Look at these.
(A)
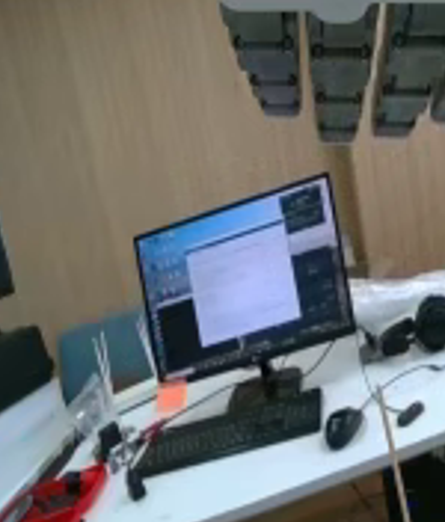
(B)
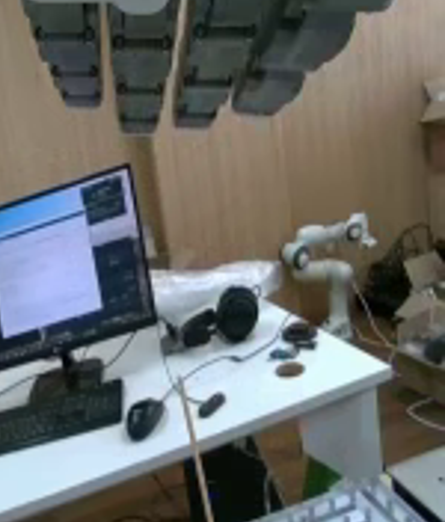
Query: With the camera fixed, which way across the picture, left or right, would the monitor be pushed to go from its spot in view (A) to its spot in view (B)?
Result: left
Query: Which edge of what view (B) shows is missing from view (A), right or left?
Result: right
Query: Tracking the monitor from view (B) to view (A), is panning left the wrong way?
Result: yes
